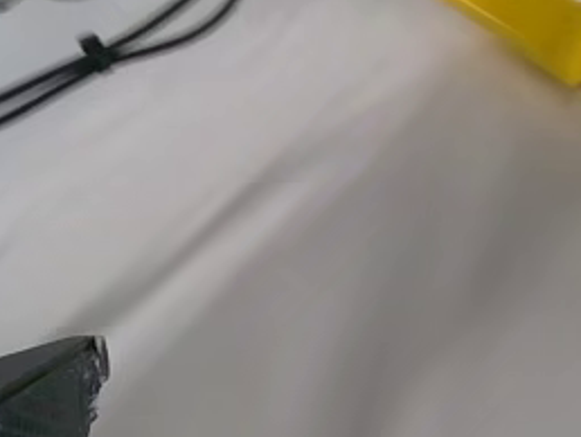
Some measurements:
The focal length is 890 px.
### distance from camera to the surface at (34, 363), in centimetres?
9 centimetres.

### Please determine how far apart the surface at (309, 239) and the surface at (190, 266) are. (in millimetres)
47 millimetres.

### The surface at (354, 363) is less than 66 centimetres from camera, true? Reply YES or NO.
YES.

